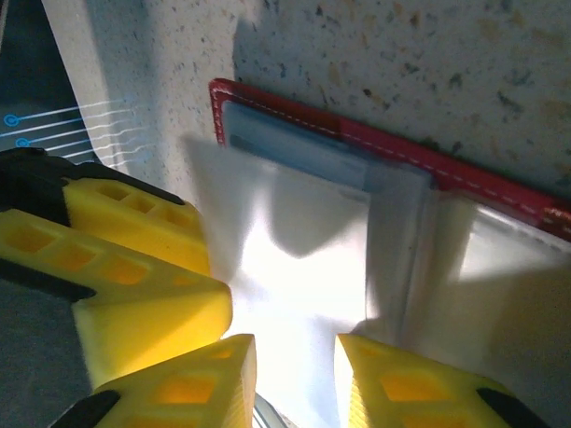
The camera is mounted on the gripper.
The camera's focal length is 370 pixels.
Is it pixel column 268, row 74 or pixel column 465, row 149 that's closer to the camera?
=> pixel column 465, row 149
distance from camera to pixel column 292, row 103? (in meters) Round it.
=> 0.09 meters
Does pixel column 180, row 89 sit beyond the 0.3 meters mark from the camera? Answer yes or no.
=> no
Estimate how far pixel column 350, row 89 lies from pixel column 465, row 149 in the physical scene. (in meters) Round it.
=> 0.03 meters
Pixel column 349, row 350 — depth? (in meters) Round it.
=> 0.08 meters
